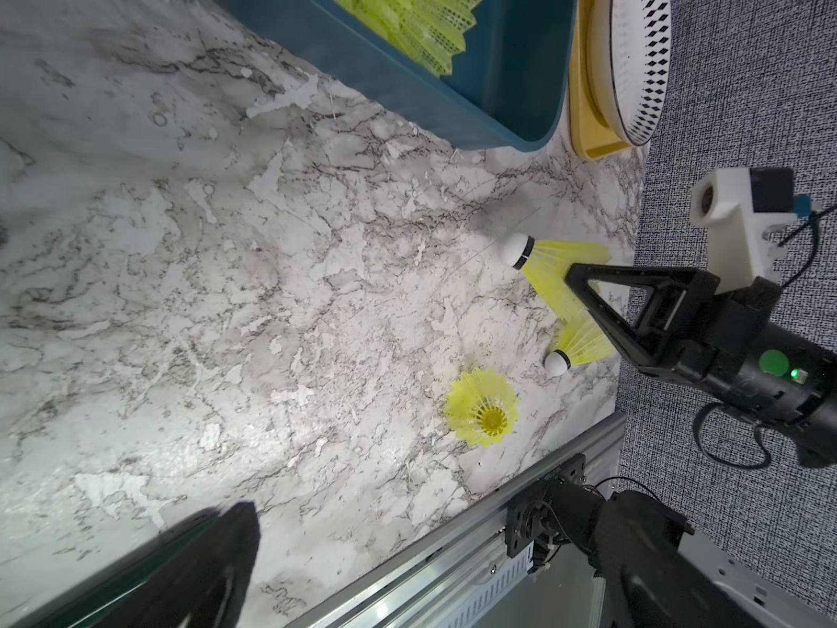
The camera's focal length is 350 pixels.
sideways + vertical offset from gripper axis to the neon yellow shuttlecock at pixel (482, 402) It's 0.06m right and 0.12m down in the gripper's frame.
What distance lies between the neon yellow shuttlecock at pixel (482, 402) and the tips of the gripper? It measures 0.24m.
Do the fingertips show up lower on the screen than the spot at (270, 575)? No.
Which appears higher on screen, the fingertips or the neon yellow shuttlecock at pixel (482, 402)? The neon yellow shuttlecock at pixel (482, 402) is higher in the image.
